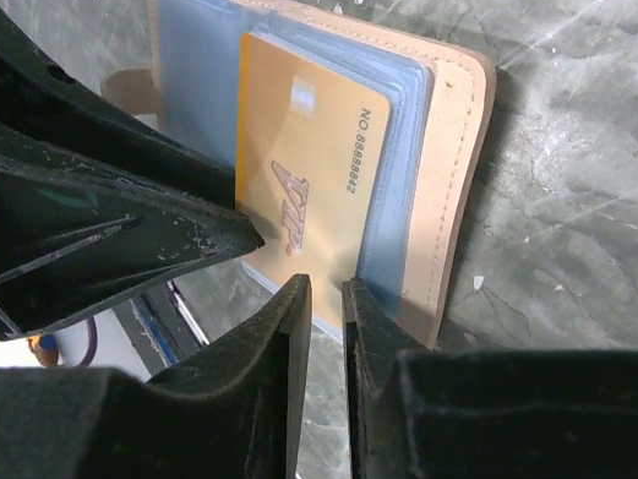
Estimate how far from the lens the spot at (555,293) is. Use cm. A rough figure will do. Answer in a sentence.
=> The spot at (555,293) sits 11 centimetres from the camera.
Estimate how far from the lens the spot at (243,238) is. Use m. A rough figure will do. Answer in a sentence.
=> The range from the camera to the spot at (243,238) is 0.16 metres.
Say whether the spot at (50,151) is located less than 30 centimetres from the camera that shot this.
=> yes
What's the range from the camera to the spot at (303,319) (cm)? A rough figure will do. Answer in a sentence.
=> From the lens, the spot at (303,319) is about 13 centimetres away.
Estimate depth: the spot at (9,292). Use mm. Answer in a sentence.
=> Along the camera's viewing axis, the spot at (9,292) is 157 millimetres out.
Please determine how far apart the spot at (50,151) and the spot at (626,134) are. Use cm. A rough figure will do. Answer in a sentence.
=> The distance of the spot at (50,151) from the spot at (626,134) is about 14 centimetres.
